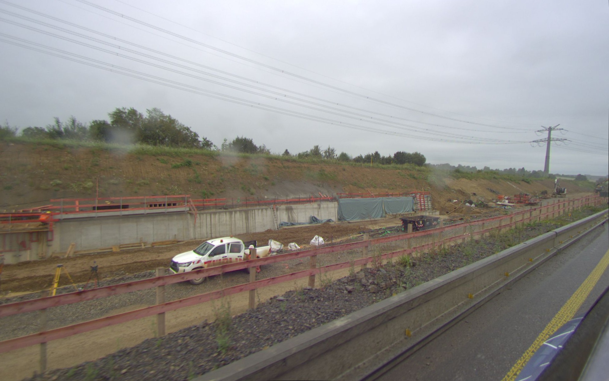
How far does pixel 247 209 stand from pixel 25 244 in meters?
17.8

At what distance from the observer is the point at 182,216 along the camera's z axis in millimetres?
29147

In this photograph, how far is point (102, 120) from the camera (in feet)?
154

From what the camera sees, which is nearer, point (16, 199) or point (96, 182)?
point (16, 199)

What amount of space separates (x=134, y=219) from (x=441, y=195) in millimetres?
55975

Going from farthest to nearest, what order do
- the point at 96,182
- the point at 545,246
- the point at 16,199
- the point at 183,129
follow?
the point at 183,129
the point at 96,182
the point at 16,199
the point at 545,246

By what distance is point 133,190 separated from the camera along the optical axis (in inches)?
1180

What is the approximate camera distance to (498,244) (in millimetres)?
8042

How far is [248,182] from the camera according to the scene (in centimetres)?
3871

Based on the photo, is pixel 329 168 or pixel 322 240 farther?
pixel 329 168

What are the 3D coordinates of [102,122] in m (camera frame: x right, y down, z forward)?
(-29.44, -9.31, 46.97)

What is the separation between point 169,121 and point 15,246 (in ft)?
109

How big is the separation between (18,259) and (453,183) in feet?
248

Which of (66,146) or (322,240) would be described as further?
(66,146)

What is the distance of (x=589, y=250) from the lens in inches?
300

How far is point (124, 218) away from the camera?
1031 inches

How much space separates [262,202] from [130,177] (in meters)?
13.9

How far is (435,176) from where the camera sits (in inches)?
2806

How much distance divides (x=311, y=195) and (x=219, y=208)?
13.8m

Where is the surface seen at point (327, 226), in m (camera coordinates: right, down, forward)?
(2.81, 3.91, 32.13)

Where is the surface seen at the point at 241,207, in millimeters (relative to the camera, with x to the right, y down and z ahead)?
(-6276, 2100, 33537)

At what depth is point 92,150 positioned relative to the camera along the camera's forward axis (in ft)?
105

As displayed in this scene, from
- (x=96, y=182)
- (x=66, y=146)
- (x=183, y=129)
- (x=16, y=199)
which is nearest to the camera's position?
(x=16, y=199)
